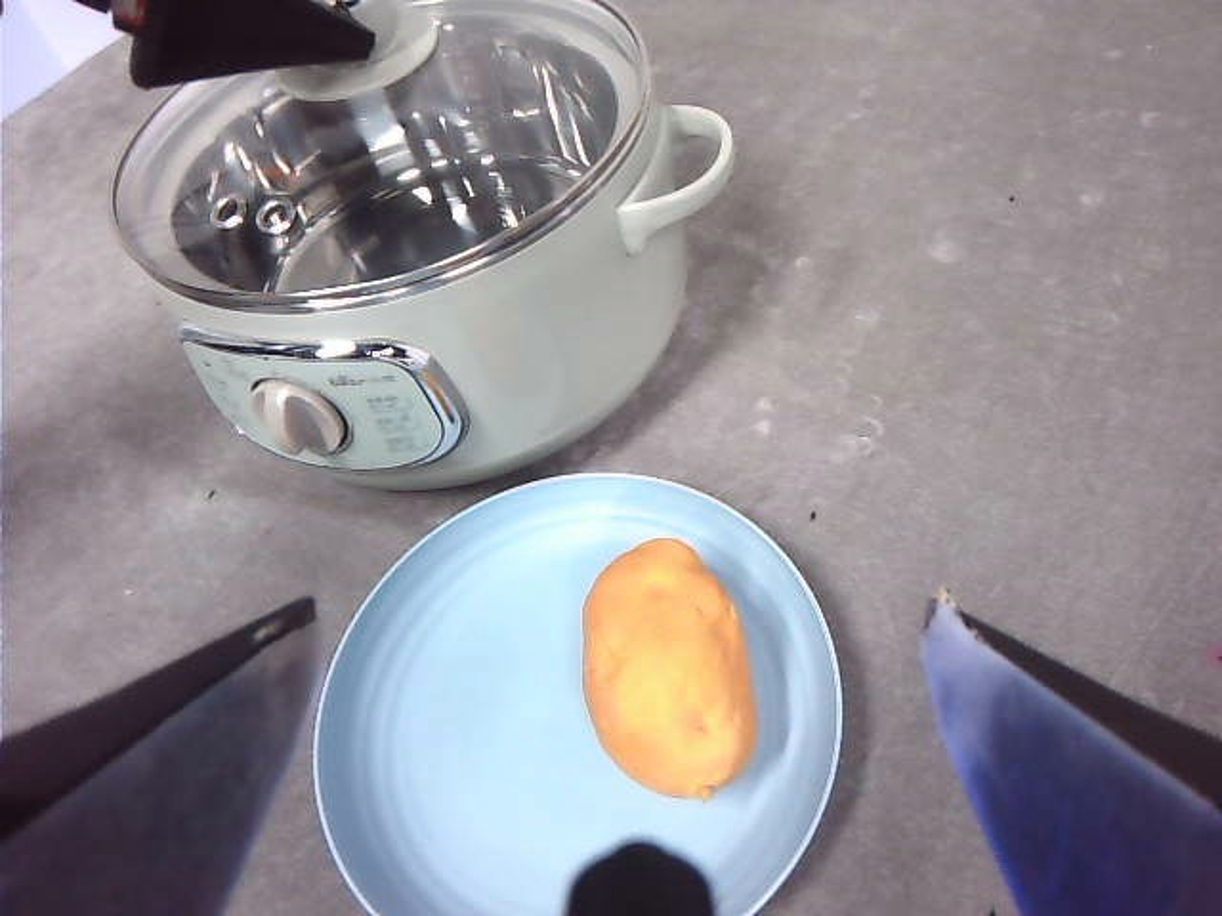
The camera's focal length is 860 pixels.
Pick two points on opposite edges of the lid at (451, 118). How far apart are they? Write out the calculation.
Real size ≈ 22.9 cm
Opposite edges: (144, 266), (633, 32)
Apparent size = √((633 - 144)² + (266 - 32)²) = 542 px
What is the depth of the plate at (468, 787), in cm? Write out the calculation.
Real size ≈ 20.0 cm
Opposite edges: (323, 694), (841, 694)
Apparent size = 841 - 323 = 518 px
Distance from the camera = focal length × real size / apparent size = 860 × 20.0 / 518 = 33.2 cm
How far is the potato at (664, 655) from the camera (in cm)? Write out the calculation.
Real size ≈ 9.0 cm
Opposite edges: (650, 540), (682, 794)
Apparent size = √((682 - 650)² + (794 - 540)²) = 256 px
Distance from the camera = focal length × real size / apparent size = 860 × 9.0 / 256 = 30.2 cm
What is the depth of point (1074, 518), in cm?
36.2
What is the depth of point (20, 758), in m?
0.082
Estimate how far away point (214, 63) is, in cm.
34.5
